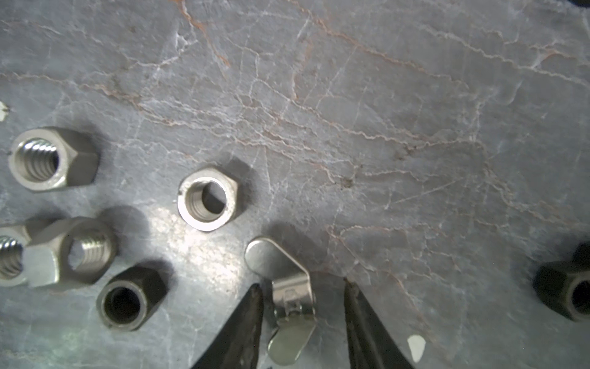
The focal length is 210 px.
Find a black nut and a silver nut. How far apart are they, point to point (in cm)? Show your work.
Black nut: at (132, 295), depth: about 9.2 cm
Silver nut: at (197, 216), depth: about 8.7 cm
Gap across the image: about 4.6 cm
Depth gap = 9.2 - 8.7 = 0.5 cm
Straight-line distance = sqrt(gap across the image^2 + depth gap^2) = sqrt(4.6^2 + 0.5^2) = 4.6 cm
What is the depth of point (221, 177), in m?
0.085
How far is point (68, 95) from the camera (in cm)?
9.4
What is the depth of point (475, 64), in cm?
9.9
